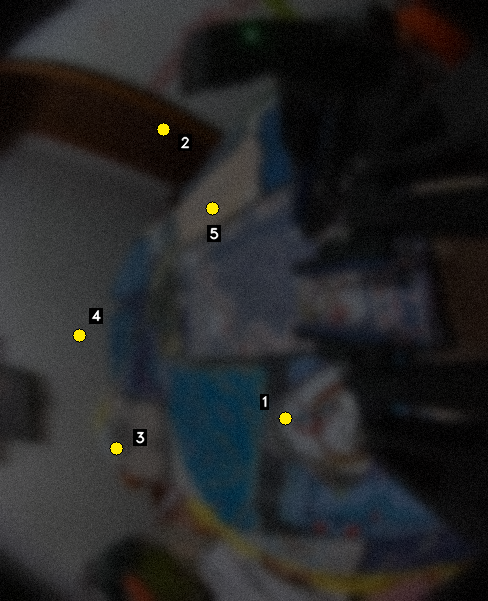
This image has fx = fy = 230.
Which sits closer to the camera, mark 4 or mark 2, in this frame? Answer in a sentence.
Of the two, mark 4 and mark 2, the one nearest the camera is mark 4.

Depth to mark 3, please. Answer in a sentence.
The photo places mark 3 at a depth of 0.439 m.

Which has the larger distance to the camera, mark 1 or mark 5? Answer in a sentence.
Of mark 1 and mark 5, the more distant from the viewpoint is mark 5.

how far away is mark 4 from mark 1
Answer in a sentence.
A string stretched from mark 1 to mark 4 would measure 1.430 m.

